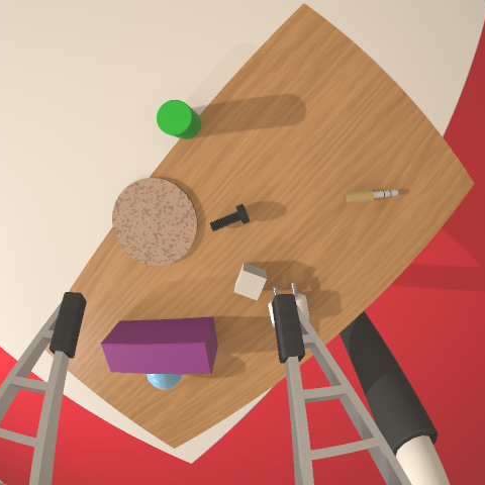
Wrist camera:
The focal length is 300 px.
How far do I shift left or right to line up with the plug near [368, 195]?
Should be 168 millimetres right.
Give the straight-line distance between the block near [162, 346] and the tool tip.
About 196 millimetres from the block near [162, 346].
How big is the sideways gap from the hand to the coaster near [155, 221], and which way?
Estimate: 39 millimetres left.
Relative to the gripper, how far over to the left or right is the cube near [251, 281]?
It comes to 56 millimetres right.
How much reach is still needed along the approach axis to get level with the plug near [368, 195]?
I'd say 150 millimetres.
How far in front of the end effector tip, along its axis, is the cylinder near [178, 119]?
176 millimetres or so.
